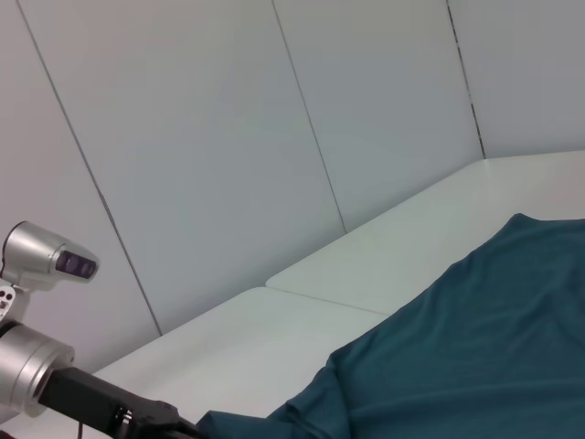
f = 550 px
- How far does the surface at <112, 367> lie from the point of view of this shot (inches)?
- Approx. 31.3 in.
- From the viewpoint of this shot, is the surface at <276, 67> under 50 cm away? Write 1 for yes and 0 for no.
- 0
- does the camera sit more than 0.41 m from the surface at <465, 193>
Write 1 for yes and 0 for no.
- 1
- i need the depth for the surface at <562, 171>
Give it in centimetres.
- Approx. 94.0 cm.
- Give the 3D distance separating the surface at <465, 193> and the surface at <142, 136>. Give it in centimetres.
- Approx. 57.2 cm.
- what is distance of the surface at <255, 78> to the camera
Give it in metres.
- Approx. 0.932 m.
